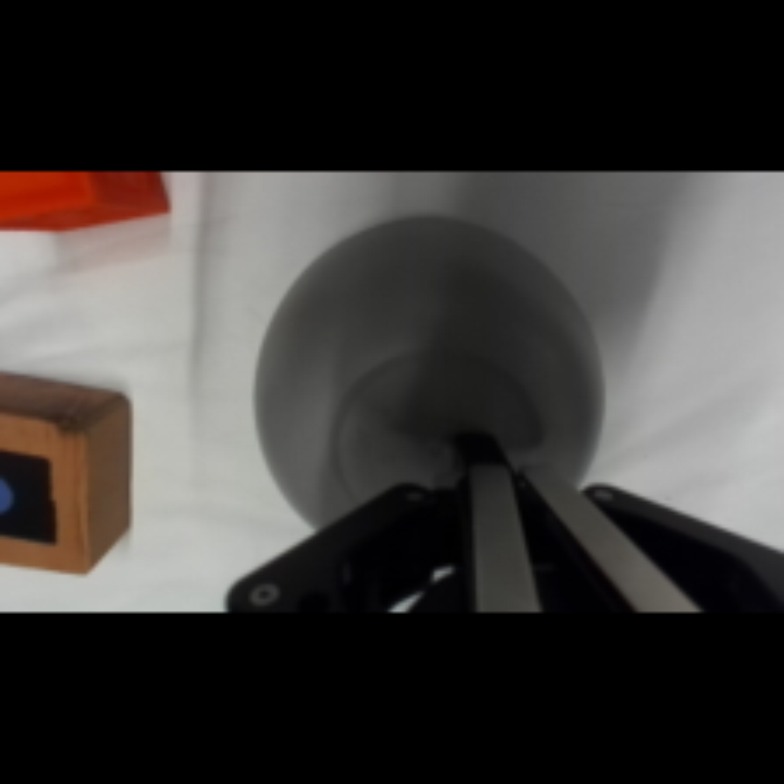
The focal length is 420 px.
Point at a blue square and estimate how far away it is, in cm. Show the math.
Location: (61, 474)
Edges: (66, 383), (66, 572)
Size in the image = 572 - 383 = 189 px
Physical size ≈ 9.6 cm
Depth = focal length · physical size / size in the image = 420 · 9.6 / 189 = 21.3 cm
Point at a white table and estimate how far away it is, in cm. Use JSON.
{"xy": [701, 264], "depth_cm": 20.3}
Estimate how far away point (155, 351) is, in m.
0.214
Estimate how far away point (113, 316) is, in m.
0.208
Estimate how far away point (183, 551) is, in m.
0.254
